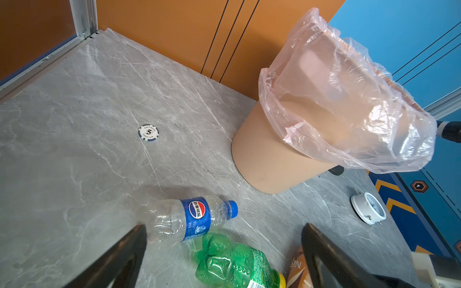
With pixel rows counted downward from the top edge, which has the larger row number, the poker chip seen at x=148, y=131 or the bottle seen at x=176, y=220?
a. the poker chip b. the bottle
b.
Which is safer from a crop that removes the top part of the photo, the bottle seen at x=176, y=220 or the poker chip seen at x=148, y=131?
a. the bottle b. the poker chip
a.
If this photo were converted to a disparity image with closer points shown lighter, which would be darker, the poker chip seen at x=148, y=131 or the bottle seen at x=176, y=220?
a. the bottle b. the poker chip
b.
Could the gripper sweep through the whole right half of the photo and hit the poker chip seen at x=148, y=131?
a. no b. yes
a.
